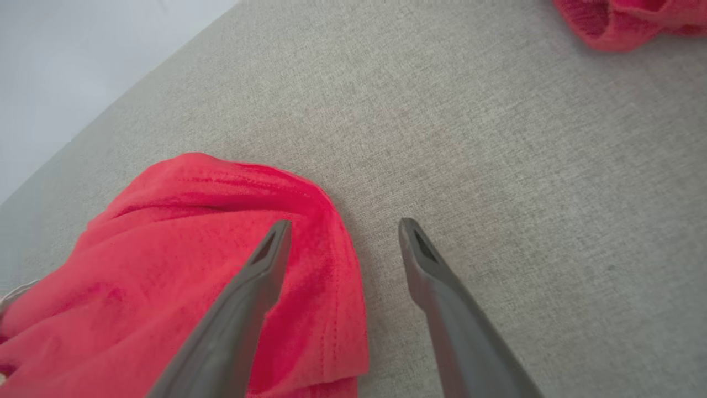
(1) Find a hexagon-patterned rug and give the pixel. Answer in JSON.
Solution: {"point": null}
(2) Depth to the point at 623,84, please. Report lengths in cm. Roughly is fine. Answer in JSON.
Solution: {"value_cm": 11}
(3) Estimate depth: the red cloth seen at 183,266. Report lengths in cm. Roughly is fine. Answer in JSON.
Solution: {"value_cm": 14}
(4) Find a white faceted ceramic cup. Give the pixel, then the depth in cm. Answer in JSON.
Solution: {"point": null, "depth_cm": null}
